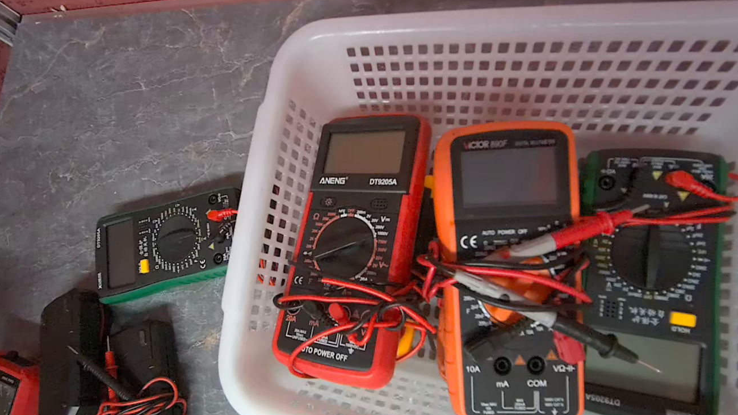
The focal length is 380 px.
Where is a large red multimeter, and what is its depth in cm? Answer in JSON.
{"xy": [359, 225], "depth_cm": 27.1}
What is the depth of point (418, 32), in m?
0.259
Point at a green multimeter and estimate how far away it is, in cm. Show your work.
Position in the image: (162, 246)
Edge pixels: (159, 205), (178, 285)
Span in the image = √((178 − 159)² + (285 − 205)²) = 82 px
Physical span ≈ 8.0 cm
Distance from the camera = focal length × physical span ÷ span in the image = 380 × 8.0 ÷ 82 = 37.1 cm
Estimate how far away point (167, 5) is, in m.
0.467
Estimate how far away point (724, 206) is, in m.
0.244
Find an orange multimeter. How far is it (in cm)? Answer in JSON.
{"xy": [503, 166], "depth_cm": 23.2}
